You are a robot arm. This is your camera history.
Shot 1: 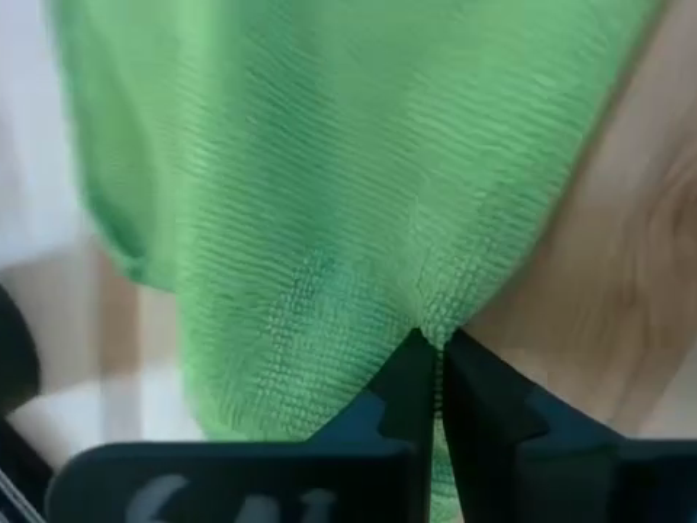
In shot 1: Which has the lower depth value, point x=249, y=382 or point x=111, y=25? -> It's point x=249, y=382.
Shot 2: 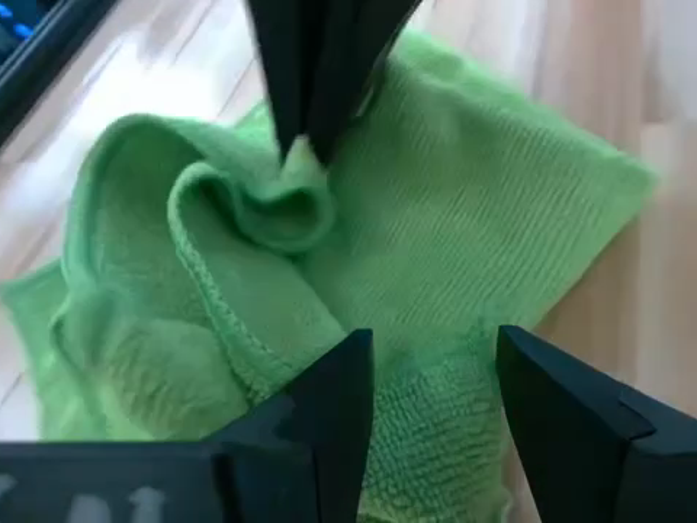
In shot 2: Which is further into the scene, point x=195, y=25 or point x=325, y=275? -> It's point x=195, y=25.
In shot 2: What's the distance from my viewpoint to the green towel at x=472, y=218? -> The camera is 5.3 in from the green towel at x=472, y=218.
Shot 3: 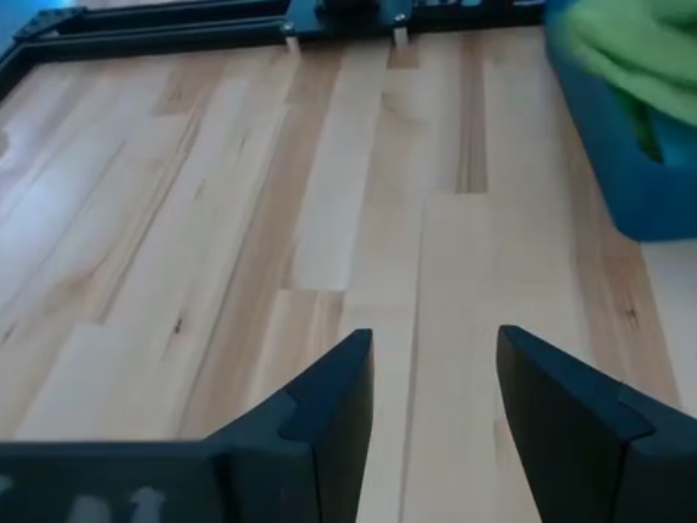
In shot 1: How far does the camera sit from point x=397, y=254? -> It's roughly 4.5 in from the lens.
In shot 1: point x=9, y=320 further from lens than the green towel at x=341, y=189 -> yes
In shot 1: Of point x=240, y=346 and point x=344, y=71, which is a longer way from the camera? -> point x=240, y=346
